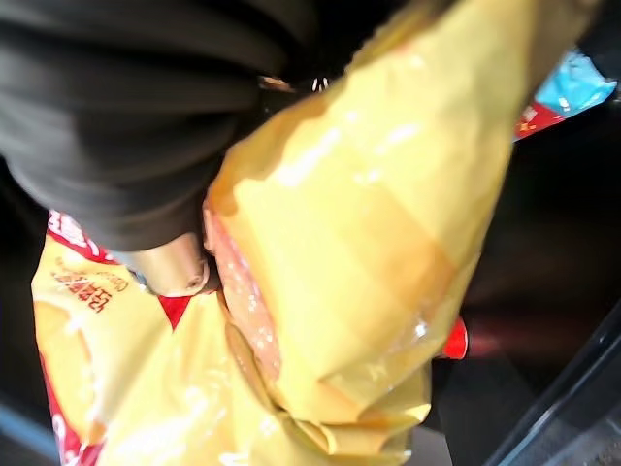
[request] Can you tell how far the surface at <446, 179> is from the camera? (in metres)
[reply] It's 0.062 metres away.
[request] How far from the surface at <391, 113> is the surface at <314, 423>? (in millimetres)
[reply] It's about 78 millimetres.
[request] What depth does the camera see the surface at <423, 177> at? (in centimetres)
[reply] 6.1 centimetres.
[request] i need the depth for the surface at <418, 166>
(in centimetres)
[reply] 6.1 centimetres, roughly.
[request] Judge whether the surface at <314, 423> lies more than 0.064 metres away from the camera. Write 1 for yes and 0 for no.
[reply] 1
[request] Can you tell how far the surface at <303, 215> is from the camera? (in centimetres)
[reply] Approximately 6.9 centimetres.
